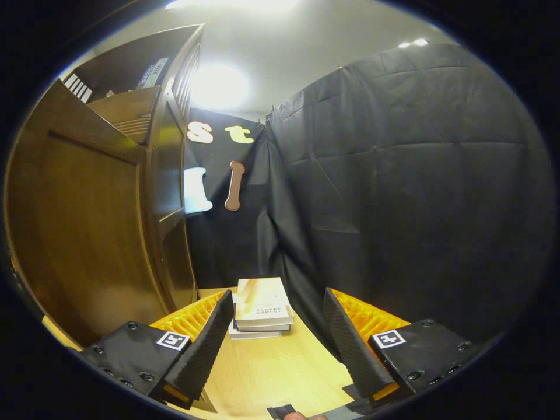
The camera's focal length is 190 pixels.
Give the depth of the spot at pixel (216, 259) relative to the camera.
roughly 912 mm
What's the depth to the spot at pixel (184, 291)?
roughly 411 mm
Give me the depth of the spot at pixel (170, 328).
roughly 73 mm
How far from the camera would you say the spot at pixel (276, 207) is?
roughly 1181 mm
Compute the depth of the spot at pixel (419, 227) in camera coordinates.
roughly 463 mm
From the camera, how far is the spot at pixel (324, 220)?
roughly 832 mm
